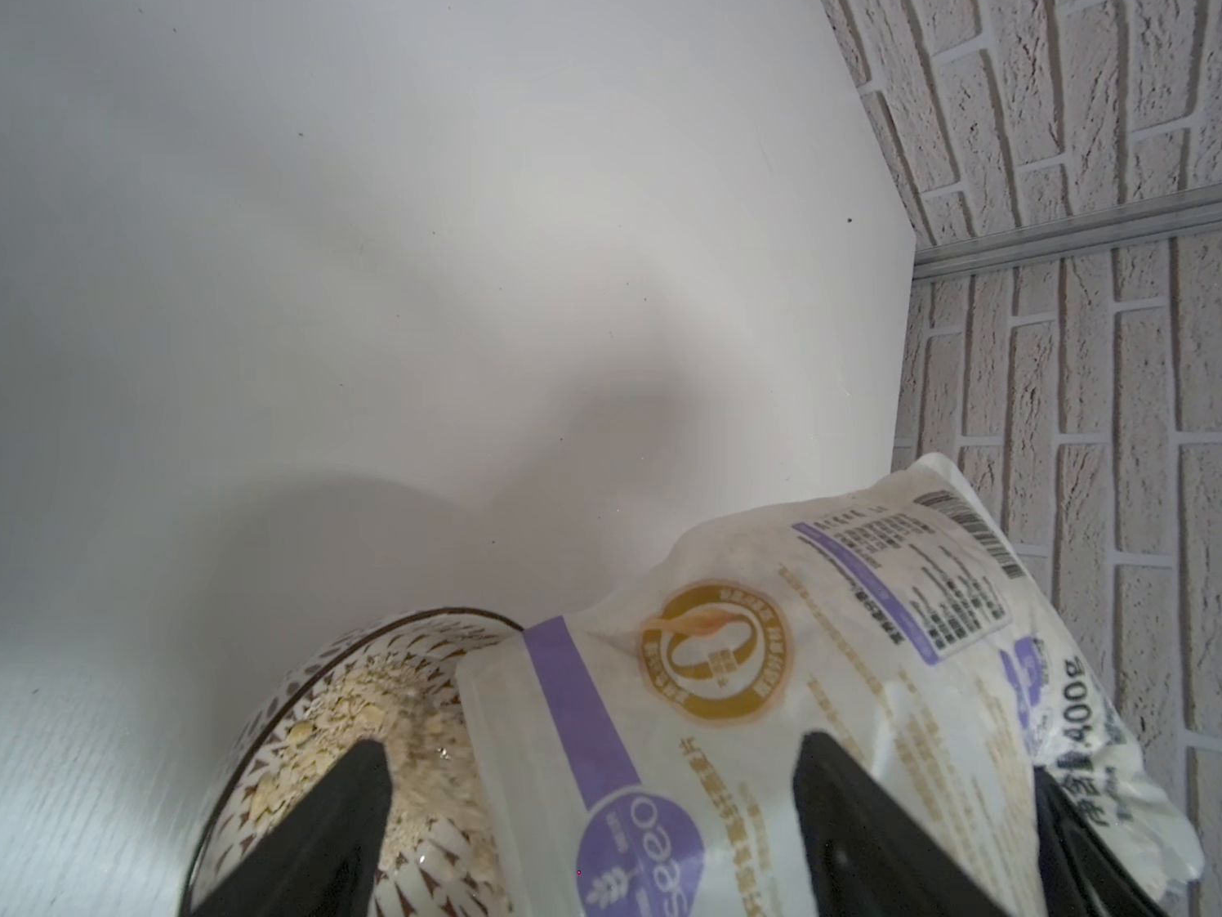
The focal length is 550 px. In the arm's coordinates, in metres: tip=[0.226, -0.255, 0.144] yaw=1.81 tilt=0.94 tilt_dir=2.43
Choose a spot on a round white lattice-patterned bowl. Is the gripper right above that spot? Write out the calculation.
Round white lattice-patterned bowl: at (269, 771)
Where the gripper would land: (389, 645)
Error right in the picture ≈ -0.028 m
Error up in the picture ≈ -0.021 m
Picture right, in the arm's axes = (cos(yaw), sin(yaw)) = (cos(1.81), sin(1.81)) = (-0.237, 0.972)
Picture up, in the arm's axes = (-sin(yaw), cos(yaw)) = (-0.972, -0.237)
Move = error right · picture right + error up · picture up = -0.028 · (-0.237, 0.972) + (-0.021) · (-0.972, -0.237) = (0.027, -0.022) m
Target = tip + move = (0.226, -0.255) + (0.027, -0.022) = (0.253, -0.277) m
Length of the move = √(0.027² + (-0.022)²) = 0.035 m
Lined up (within 0.02 m)? 0.035 ≥ 0.02, so no
